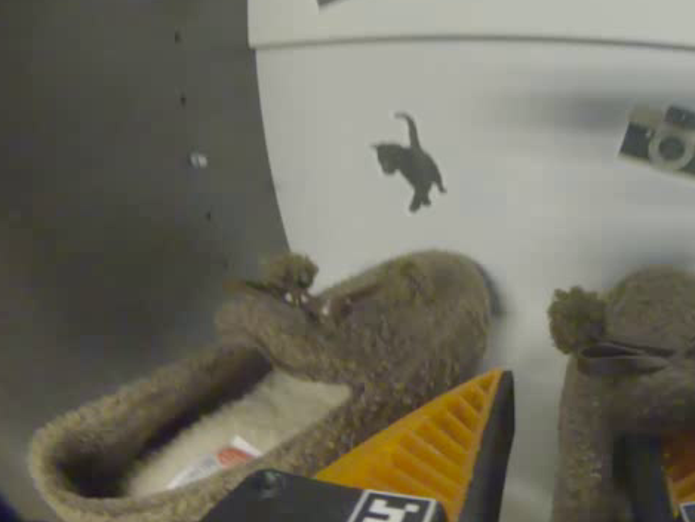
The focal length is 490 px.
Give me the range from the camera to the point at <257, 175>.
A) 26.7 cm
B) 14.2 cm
A)
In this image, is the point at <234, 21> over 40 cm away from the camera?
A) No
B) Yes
A)
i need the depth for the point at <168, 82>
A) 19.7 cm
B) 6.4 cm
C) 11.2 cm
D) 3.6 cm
A)
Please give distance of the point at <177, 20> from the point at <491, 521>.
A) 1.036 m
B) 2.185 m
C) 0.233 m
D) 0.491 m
C)
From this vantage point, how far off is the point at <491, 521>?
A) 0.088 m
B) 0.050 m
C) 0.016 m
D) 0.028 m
A)
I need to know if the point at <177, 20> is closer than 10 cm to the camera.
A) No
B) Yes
A)
